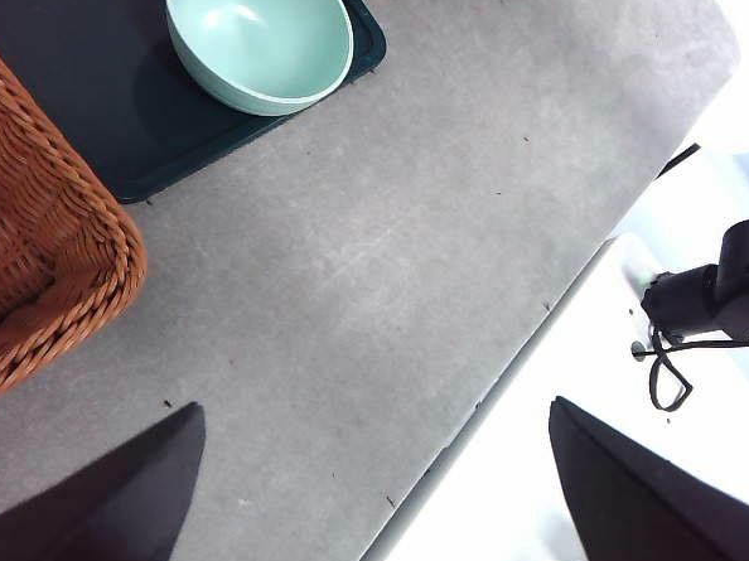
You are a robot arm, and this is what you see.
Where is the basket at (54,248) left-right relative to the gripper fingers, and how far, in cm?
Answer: 17.1 centimeters left
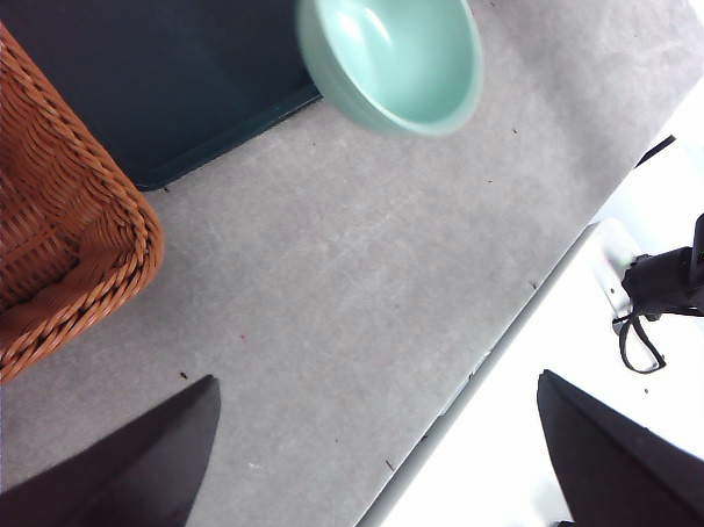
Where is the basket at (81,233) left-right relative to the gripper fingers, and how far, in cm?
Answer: 17.1 centimeters left
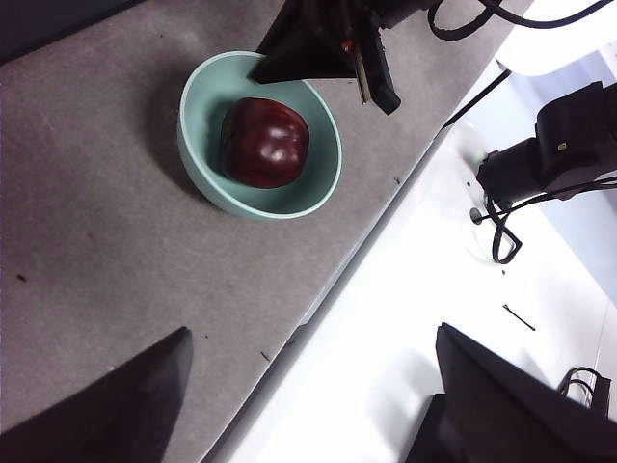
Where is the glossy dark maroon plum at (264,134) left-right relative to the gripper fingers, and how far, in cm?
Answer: 3.5 centimeters left
